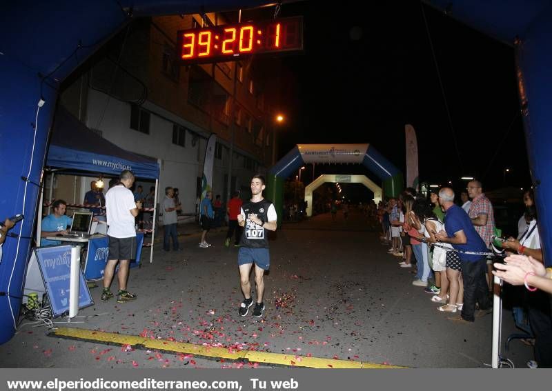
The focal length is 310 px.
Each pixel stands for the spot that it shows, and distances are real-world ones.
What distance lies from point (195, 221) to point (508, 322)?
55.8 ft

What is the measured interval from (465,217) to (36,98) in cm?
581

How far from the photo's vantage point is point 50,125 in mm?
4051

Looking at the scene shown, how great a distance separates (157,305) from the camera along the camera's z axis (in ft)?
16.0

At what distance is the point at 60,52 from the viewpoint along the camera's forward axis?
3824 millimetres

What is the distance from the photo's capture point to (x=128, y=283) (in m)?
6.09

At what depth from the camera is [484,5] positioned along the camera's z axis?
3188 mm

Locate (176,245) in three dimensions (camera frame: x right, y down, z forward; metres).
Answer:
(-3.19, 1.59, 9.84)

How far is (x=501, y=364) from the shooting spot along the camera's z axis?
125 inches

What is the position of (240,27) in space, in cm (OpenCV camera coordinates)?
(-108, -514, 938)

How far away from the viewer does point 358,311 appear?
489 cm

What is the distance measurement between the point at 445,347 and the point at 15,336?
5.12 meters

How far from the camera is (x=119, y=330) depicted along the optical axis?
12.9 feet

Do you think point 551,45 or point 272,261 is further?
point 272,261

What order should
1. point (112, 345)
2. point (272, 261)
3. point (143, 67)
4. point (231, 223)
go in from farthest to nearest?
point (143, 67)
point (231, 223)
point (272, 261)
point (112, 345)

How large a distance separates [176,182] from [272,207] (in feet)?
47.7

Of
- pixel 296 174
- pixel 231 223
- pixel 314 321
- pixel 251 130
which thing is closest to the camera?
pixel 314 321

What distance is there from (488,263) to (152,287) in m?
6.04

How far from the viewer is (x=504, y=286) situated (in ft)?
17.1

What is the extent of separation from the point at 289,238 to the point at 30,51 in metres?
12.1

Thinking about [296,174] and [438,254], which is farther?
[296,174]

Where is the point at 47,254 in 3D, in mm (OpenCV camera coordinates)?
(-3108, 806, 4176)

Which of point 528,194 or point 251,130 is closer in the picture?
point 528,194
